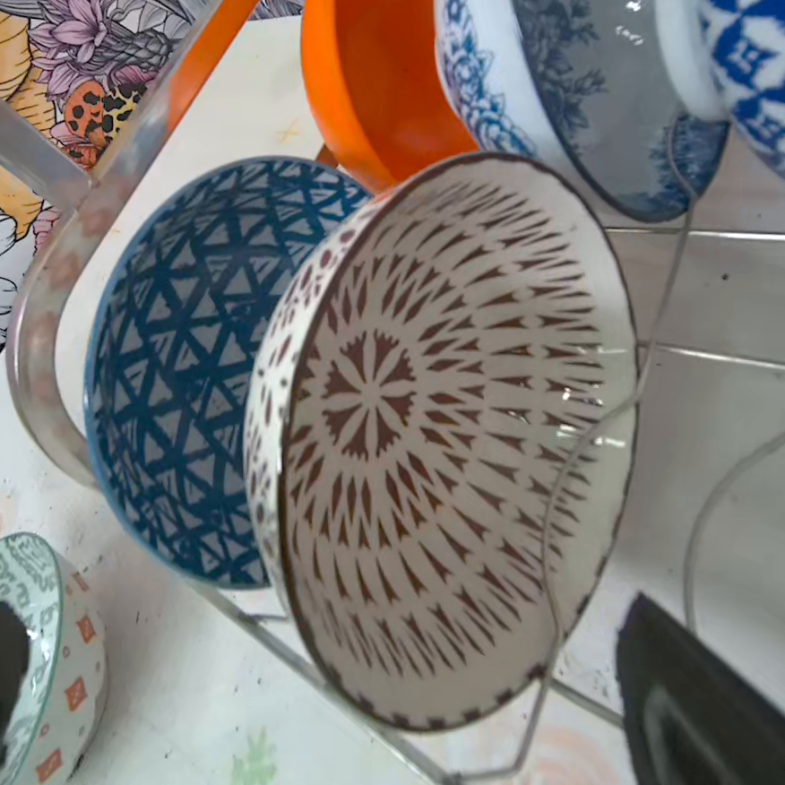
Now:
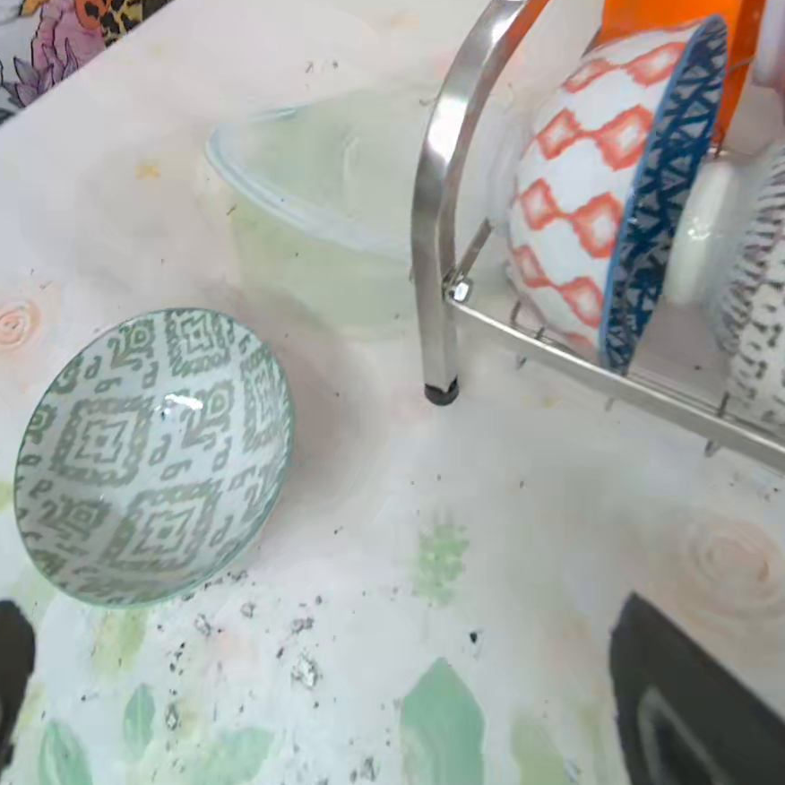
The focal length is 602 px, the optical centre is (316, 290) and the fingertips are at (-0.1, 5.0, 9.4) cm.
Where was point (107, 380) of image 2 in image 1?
out of view
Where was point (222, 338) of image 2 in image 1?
[48, 557]
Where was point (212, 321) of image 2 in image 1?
[37, 545]
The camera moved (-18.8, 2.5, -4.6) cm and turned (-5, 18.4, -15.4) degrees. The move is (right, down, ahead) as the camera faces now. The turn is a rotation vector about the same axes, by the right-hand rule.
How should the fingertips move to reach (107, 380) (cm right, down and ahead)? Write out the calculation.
In image 1: out of view, so can't triangulate
Depth ≈ 28.5 cm
Right of the camera ≈ -9.9 cm
Down from the camera ≈ 4.0 cm
Offset = (right, down, depth) - fingertips = (-9.9, 4.0, 28.5) - (-0.1, 5.0, 9.4) = (-9.8, -1.0, 19.1) cm
Would closing now pinch that exact spot? no
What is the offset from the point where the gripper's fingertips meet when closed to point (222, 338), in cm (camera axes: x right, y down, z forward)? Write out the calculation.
In image 1: (48, 557)
Lens distortion: small
With the camera's turn undone = (48, 557) rotated by (5, -18.4, 15.4) degrees = (-292, 429)
Parallax in x = -292 - 222 = -514 px
Pixels from centre = -292 - 316 = -608 px
Depth = (focal length · move right - pixels from centre · move ahead) / parallax = (602 · (-18.8) - (-608) · (-4.6)) / (-514) = (-11317.6 - 2796.8) / (-514) = -14114.4 / (-514) = 27.5 cm
Right of the camera ≈ -4.3 cm
Down from the camera ≈ 2.0 cm
Offset = (right, down, depth) - fingertips = (-4.3, 2.0, 27.5) - (-0.1, 5.0, 9.4) = (-4.2, -3.0, 18.1) cm
Would closing now pinch that exact spot? no
